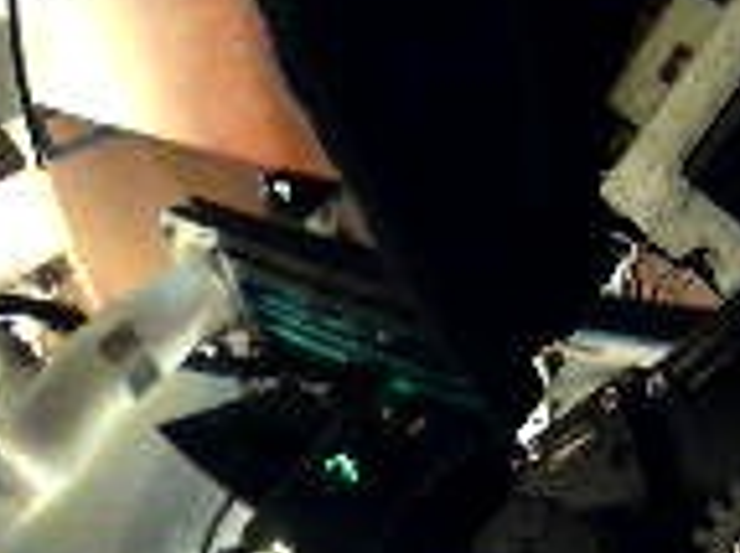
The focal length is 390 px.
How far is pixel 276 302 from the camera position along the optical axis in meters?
0.448

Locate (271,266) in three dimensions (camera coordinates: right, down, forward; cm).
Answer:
(-10.1, -0.8, 41.9)

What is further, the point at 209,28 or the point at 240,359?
the point at 240,359

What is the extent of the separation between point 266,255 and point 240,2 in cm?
25.6

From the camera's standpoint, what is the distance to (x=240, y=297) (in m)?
0.477

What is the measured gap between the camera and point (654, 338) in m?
0.213

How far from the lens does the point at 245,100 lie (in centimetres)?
21.7

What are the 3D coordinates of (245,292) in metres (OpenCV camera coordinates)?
(-0.145, 0.022, 0.475)

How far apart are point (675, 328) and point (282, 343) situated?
0.421 metres

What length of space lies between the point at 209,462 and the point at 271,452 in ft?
0.239

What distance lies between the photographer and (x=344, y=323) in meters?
0.394

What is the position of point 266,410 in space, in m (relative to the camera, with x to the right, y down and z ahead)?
(-0.142, 0.182, 0.544)

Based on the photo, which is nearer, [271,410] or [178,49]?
[178,49]

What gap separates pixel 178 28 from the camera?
0.222 metres

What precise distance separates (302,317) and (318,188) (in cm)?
13.6

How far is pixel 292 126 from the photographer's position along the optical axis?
205 mm

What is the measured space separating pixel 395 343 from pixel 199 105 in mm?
251

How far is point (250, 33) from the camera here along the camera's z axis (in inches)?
7.33

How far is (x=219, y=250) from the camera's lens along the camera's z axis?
17.61 inches

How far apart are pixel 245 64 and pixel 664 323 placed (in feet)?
1.018
